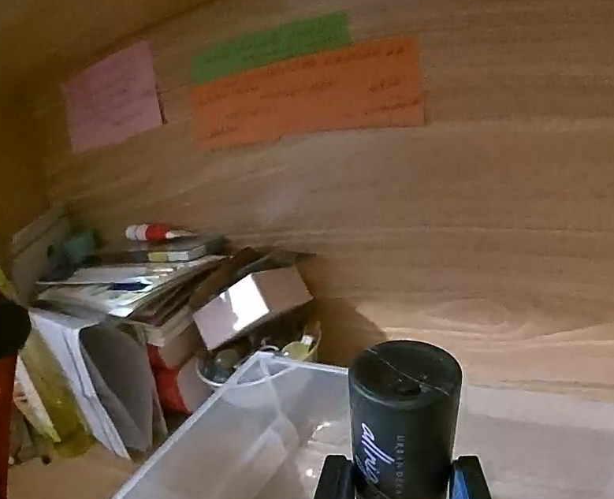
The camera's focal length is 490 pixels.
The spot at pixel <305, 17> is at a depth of 0.34 metres.
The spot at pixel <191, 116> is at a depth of 0.42 metres.
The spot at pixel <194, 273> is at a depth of 0.39 metres.
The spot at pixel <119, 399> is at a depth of 0.37 metres.
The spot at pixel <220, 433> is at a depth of 0.30 metres.
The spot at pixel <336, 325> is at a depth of 0.43 metres.
